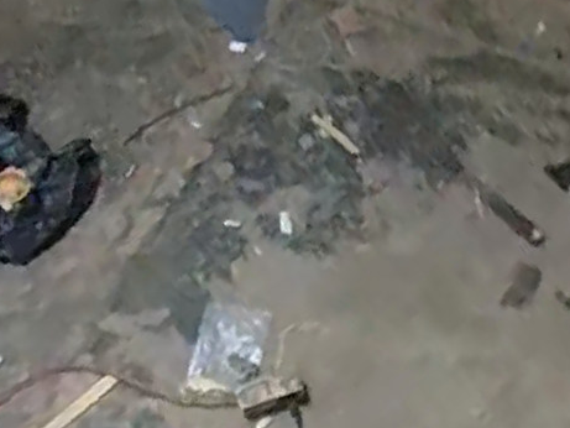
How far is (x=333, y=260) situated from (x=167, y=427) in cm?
43.1

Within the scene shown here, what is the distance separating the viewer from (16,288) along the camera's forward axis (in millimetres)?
1623

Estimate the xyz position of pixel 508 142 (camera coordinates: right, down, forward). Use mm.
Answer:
(465, -148, 1827)

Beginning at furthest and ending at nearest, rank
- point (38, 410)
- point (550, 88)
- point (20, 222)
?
point (550, 88), point (20, 222), point (38, 410)

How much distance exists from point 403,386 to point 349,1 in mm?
935

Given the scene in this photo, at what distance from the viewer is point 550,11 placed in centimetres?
205.3

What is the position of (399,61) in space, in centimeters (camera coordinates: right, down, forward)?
(24.5, -32.5, 186.3)

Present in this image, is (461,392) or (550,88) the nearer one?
(461,392)

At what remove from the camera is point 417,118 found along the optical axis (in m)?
1.791

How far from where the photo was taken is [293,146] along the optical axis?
1.780 metres

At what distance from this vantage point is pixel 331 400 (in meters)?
1.492

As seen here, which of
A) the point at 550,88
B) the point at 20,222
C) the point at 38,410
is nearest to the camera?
the point at 38,410

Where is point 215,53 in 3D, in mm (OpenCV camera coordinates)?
(-151, -349, 1902)

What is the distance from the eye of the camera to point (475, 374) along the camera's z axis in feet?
5.120

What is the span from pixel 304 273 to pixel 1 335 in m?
0.564

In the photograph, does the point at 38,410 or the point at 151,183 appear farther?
the point at 151,183

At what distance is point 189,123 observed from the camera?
180.9cm

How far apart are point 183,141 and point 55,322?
446 mm

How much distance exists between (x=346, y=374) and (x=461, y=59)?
30.74 inches

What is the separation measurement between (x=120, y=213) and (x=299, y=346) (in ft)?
1.445

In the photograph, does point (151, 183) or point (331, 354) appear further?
point (151, 183)

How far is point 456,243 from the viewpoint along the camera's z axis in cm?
168.8

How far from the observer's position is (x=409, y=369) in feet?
5.070
